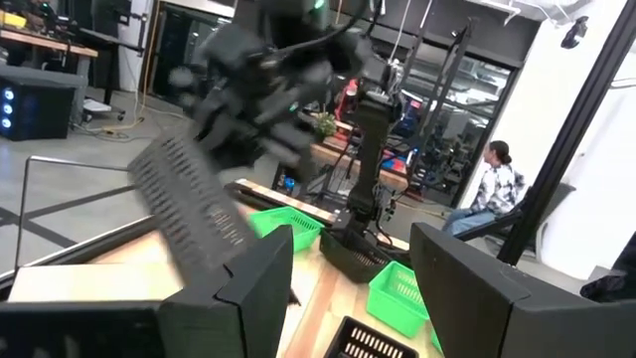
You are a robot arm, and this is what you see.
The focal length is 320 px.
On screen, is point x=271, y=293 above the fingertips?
No.
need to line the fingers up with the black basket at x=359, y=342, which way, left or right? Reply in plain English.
Pretty sure it's right.
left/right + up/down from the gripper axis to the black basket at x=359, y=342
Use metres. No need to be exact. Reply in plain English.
It's 0.04 m right and 0.32 m down.
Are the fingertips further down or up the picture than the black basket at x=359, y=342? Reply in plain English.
In the picture, the fingertips appear further up.
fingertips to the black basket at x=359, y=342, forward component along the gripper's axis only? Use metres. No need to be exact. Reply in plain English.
0.26 m forward.
